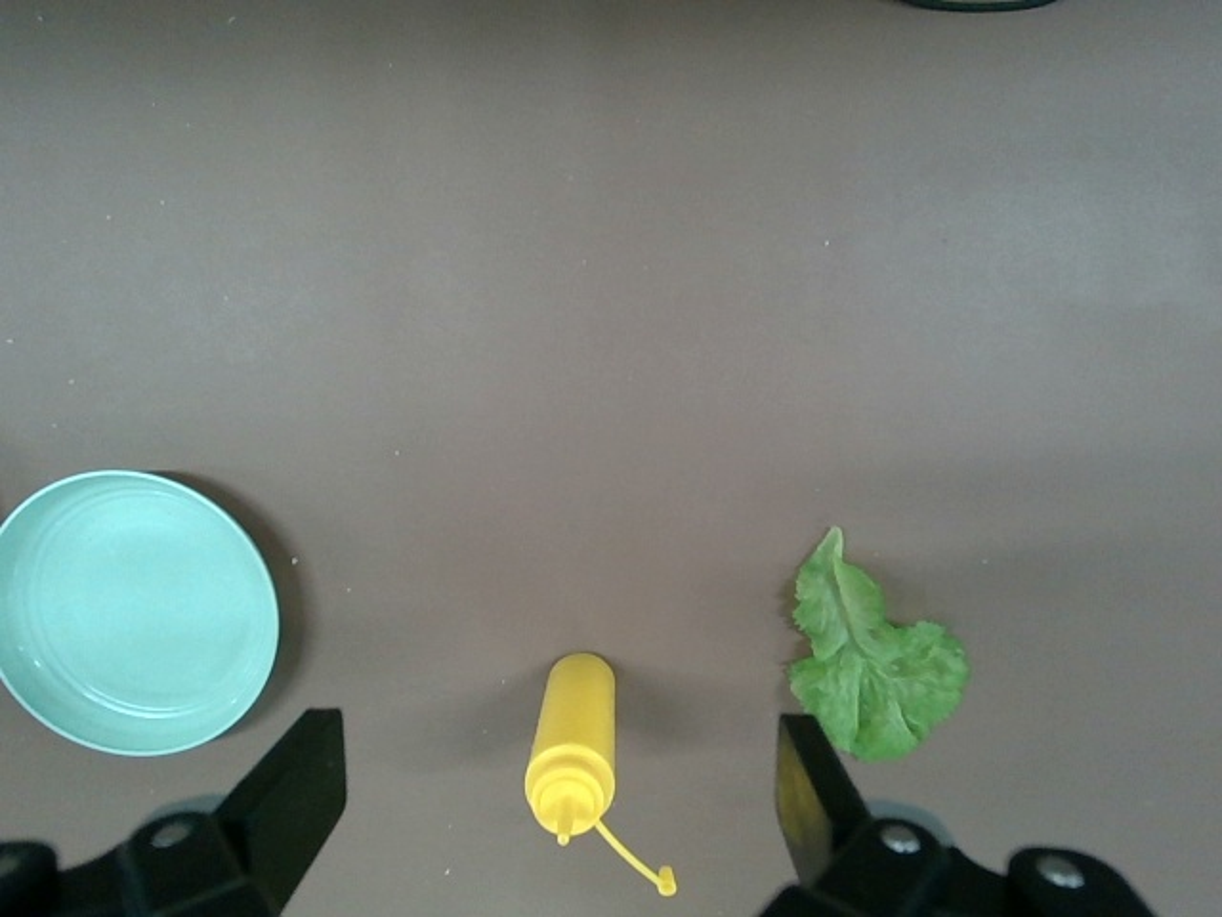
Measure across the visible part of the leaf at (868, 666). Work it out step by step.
True size ~ 13.4 cm
Edges: (797, 600), (932, 726)
Size in pixels = sqrt((932 - 797)**2 + (726 - 600)**2) = 185 px
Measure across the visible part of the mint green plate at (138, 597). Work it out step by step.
True size ~ 19.7 cm
Edges: (139, 472), (139, 753)
Size in pixels = 753 - 472 = 281 px
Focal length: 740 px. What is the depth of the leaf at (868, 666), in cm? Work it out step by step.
Depth = focal length * true size / size in pixels = 740 * 13.4 / 185 = 53.6 cm
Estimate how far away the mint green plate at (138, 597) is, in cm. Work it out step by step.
Depth = focal length * true size / size in pixels = 740 * 19.7 / 281 = 51.9 cm
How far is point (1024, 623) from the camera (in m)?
0.51
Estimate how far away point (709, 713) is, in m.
0.53
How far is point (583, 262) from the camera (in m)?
0.48
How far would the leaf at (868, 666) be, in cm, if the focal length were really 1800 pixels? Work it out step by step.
Depth = focal length * true size / size in pixels = 1800 * 13.4 / 185 = 130.4 cm
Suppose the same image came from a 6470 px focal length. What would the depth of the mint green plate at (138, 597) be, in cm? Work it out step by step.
Depth = focal length * true size / size in pixels = 6470 * 19.7 / 281 = 453.6 cm
